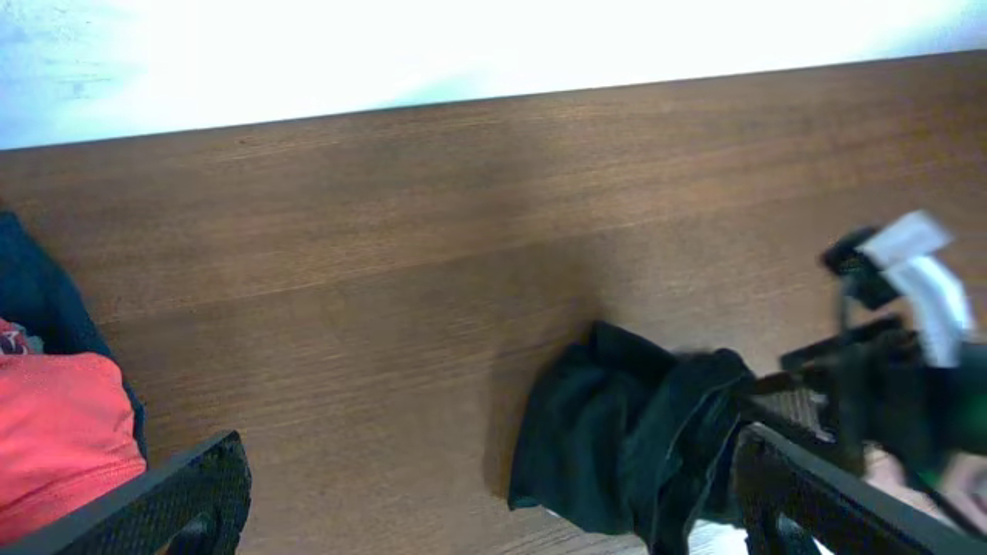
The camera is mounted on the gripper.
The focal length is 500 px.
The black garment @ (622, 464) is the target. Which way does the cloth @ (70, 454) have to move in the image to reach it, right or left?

right

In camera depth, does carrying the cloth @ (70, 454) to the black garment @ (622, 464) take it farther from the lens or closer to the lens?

farther

